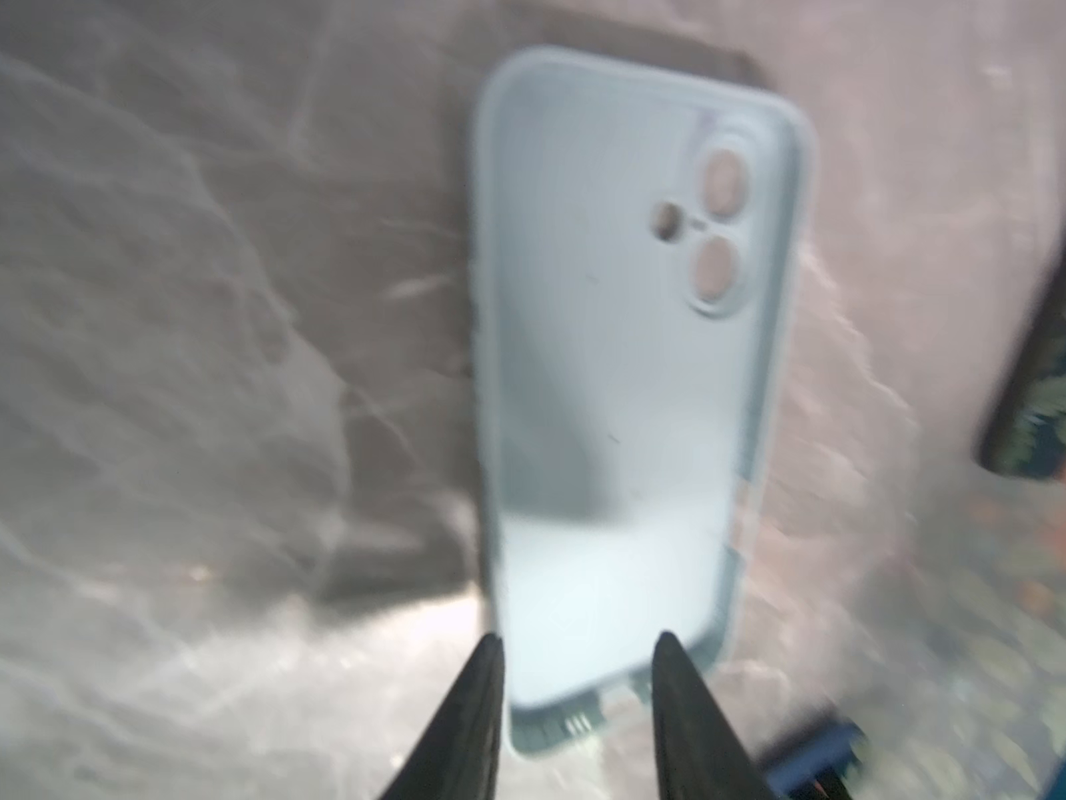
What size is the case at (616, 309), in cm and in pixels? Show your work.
Physical size ≈ 16.1 cm
Edge pixels: (546, 751), (655, 69)
Size in pixels = sqrt((655 - 546)^2 + (751 - 69)^2) = 691 px
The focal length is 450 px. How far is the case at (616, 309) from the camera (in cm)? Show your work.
Distance = focal length * physical size / size in pixels = 450 * 16.1 / 691 = 10.5 cm
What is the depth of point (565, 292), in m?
0.093
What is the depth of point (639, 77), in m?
0.087
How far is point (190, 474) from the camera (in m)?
0.074
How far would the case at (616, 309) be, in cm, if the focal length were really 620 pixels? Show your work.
Distance = focal length * physical size / size in pixels = 620 * 16.1 / 691 = 14.4 cm
